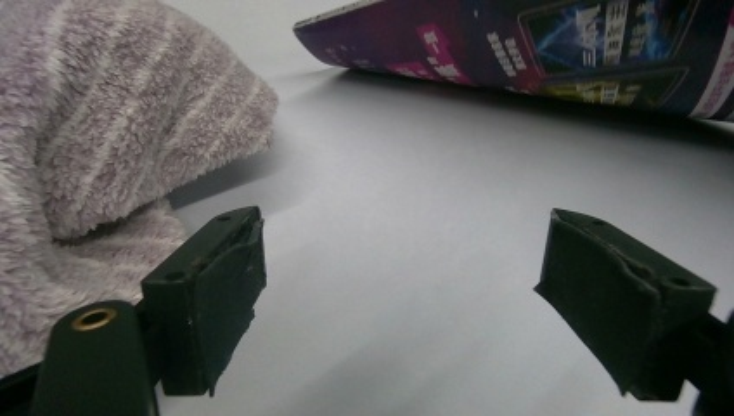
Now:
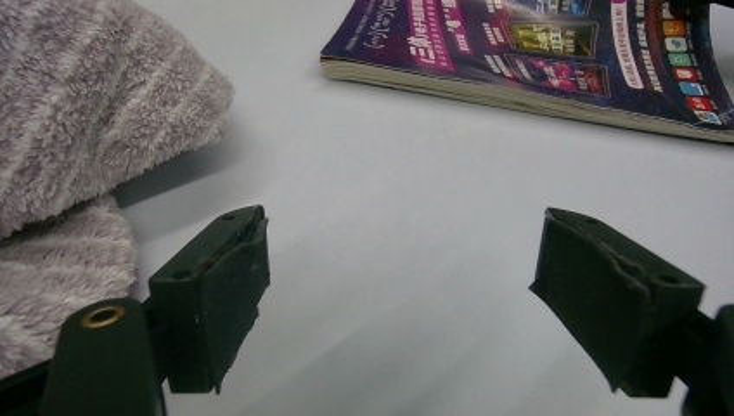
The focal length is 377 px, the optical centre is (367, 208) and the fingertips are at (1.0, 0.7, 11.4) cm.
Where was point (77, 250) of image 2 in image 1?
[141, 250]
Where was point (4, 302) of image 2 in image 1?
[89, 296]
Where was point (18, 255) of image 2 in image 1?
[91, 253]
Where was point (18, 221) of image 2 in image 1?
[94, 221]
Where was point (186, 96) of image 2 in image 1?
[239, 108]
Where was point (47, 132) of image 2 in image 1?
[123, 141]
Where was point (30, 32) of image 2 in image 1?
[112, 50]
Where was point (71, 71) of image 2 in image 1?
[144, 86]
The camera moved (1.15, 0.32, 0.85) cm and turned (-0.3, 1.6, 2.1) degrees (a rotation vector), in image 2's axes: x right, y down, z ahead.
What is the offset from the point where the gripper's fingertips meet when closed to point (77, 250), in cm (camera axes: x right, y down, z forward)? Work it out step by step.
Match in image 1: (141, 250)
Lens distortion: small
With the camera's turn undone = (141, 250) rotated by (0.3, -1.6, -2.1) degrees = (128, 257)
Disparity in x = 128 - 77 = 51 px
Pixels from centre = 128 - 367 = -239 px
Depth = (focal length · move right - pixels from centre · move ahead) / disparity = (377 · 1.15 - (-239) · 0.85) / 51 = (433.55 - (-203.15)) / 51 = 636.7 / 51 = 12.5 cm
Right of the camera = (x - centre x) · depth / focal length = (77 - 367) · 12.5 / 377 = -9.6 cm
Down from the camera = (y - centre y) · depth / focal length = (250 - 208) · 12.5 / 377 = 1.4 cm
Offset = (right, down, depth) - fingertips = (-9.6, 1.4, 12.5) - (1.0, 0.7, 11.4) = (-10.6, 0.7, 1.1) cm
Would the fingertips close on that exact spot? no
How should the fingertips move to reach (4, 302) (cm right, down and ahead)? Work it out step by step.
Match in image 1: (89, 296)
Lens distortion: small
With the camera's turn undone = (89, 296) rotated by (0.3, -1.6, -2.1) degrees = (76, 306)
Disparity in x = 76 - 4 = 72 px
Pixels from centre = 76 - 367 = -291 px
Depth = (focal length · move right - pixels from centre · move ahead) / disparity = (377 · 1.15 - (-291) · 0.85) / 72 = (433.55 - (-247.35)) / 72 = 680.9 / 72 = 9.5 cm
Right of the camera = (x - centre x) · depth / focal length = (4 - 367) · 9.5 / 377 = -9.1 cm
Down from the camera = (y - centre y) · depth / focal length = (302 - 208) · 9.5 / 377 = 2.4 cm
Offset = (right, down, depth) - fingertips = (-9.1, 2.4, 9.5) - (1.0, 0.7, 11.4) = (-10.1, 1.7, -1.9) cm
Would the fingertips close on that exact spot? no
